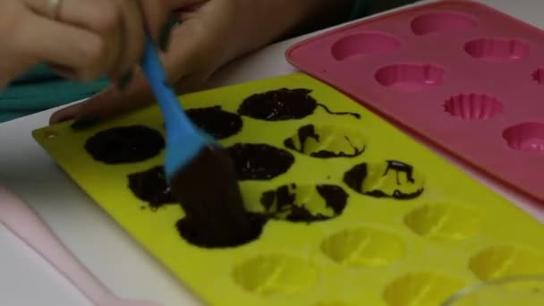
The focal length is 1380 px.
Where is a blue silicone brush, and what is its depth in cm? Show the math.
Pixel: (197, 170)
Edge pixels: (147, 39), (229, 245)
Apparent size = √((229 − 147)² + (245 − 39)²) = 222 px
Physical size ≈ 10.5 cm
Distance = focal length × physical size ÷ apparent size = 1380 × 10.5 ÷ 222 = 65.3 cm
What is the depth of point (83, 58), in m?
0.66
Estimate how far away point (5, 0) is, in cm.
67.1
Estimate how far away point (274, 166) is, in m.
0.71
